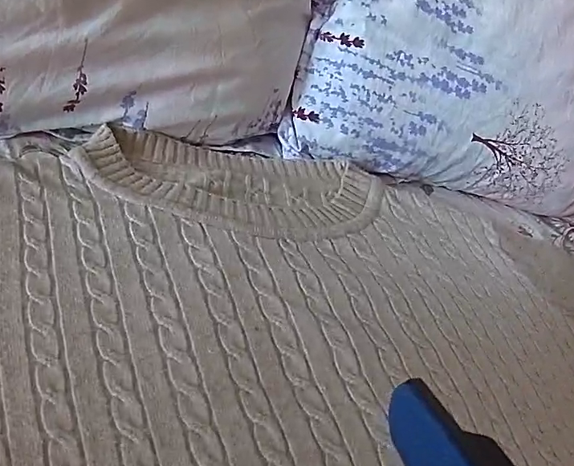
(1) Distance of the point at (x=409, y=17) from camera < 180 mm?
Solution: No
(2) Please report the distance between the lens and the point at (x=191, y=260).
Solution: Around 260 mm
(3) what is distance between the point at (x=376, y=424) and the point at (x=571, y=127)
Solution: Around 394 mm
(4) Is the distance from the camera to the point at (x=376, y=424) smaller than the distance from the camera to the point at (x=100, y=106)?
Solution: Yes
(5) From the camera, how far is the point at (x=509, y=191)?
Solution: Around 454 mm
